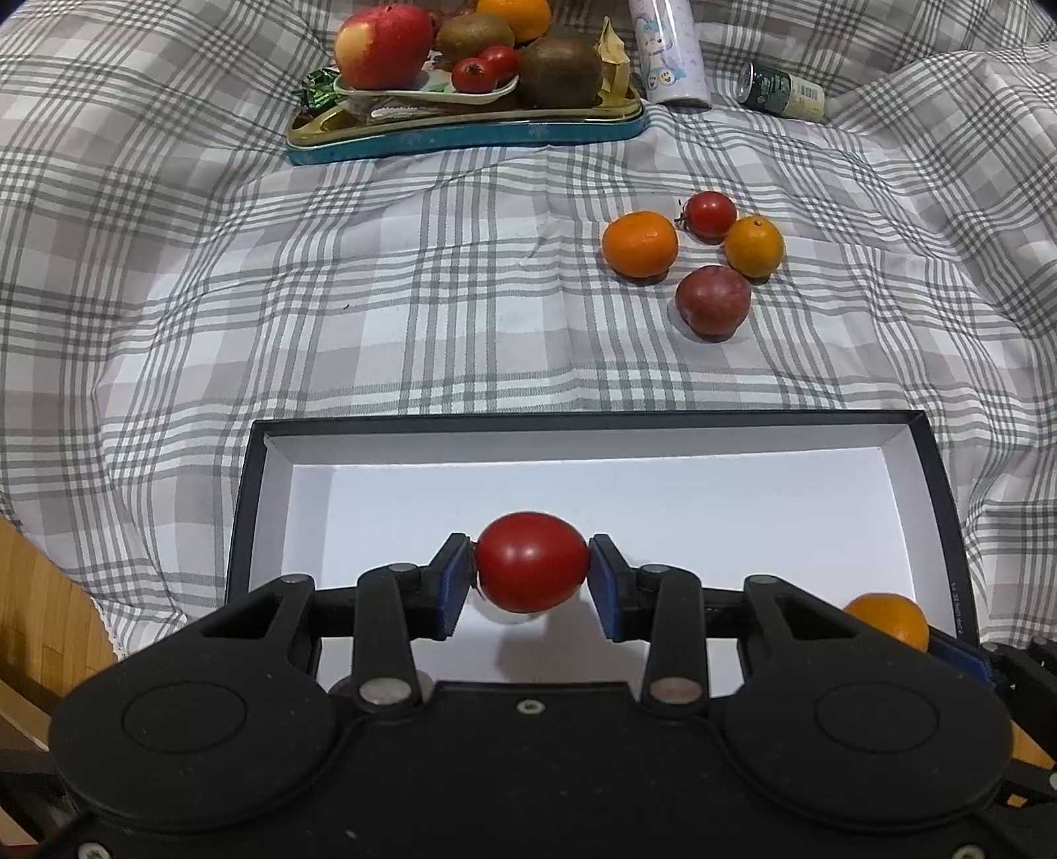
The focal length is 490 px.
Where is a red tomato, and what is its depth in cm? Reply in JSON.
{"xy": [534, 561], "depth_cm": 13.5}
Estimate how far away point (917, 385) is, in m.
0.252
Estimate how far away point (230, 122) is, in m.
0.302
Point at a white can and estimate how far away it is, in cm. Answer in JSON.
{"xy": [666, 37], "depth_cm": 35.0}
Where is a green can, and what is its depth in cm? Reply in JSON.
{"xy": [768, 90], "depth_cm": 39.5}
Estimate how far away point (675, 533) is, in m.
0.215
